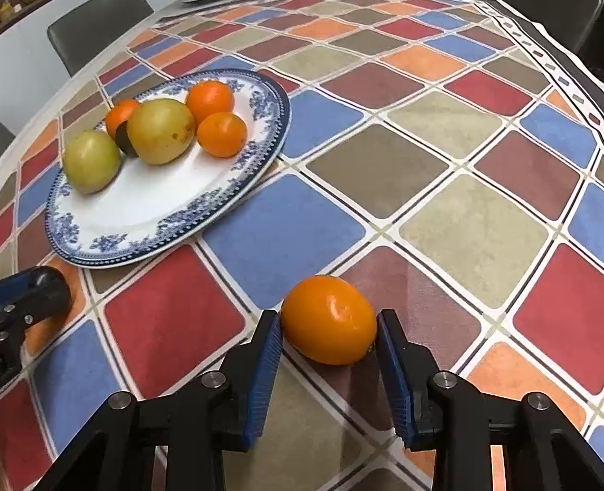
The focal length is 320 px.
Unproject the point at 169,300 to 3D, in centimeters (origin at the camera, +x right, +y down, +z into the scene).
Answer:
(-7.0, 2.9, 16.0)

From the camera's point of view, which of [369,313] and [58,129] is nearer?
[369,313]

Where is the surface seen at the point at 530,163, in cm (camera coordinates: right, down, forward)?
(15.5, -5.5, 17.7)

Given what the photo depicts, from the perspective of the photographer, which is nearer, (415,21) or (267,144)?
(267,144)

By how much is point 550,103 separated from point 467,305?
0.234 meters

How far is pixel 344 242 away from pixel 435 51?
262 millimetres

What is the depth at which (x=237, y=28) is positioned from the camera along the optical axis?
39.2cm

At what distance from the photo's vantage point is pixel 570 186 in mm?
161

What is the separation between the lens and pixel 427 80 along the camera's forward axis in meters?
0.244

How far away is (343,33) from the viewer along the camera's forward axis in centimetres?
32.4

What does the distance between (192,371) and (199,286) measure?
4.5 cm

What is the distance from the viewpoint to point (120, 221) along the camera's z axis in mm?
194

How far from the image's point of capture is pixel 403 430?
6.9cm

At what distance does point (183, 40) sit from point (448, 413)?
54.7cm

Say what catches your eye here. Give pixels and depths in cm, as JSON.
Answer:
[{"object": "checked cloth", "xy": [475, 227], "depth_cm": 15.7}, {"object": "orange", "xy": [328, 320], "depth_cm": 10.9}]

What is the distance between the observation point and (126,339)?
5.92 inches

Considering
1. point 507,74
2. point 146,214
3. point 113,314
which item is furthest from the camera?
point 507,74

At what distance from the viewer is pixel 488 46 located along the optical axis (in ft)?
0.938
